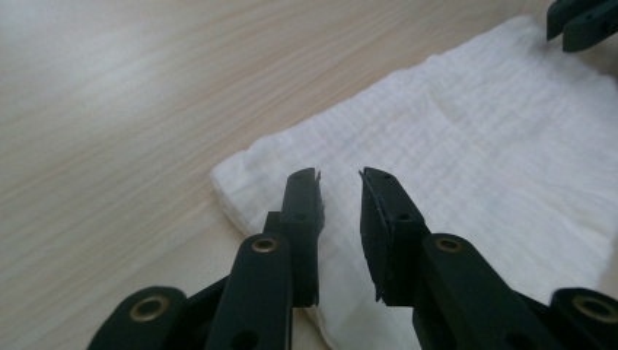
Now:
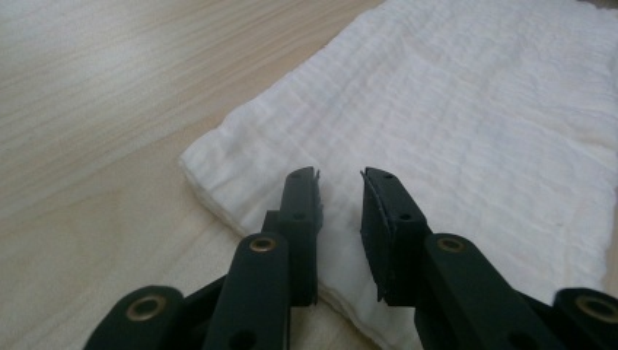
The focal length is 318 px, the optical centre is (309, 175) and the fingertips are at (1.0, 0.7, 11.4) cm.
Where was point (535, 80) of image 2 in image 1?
[548, 158]
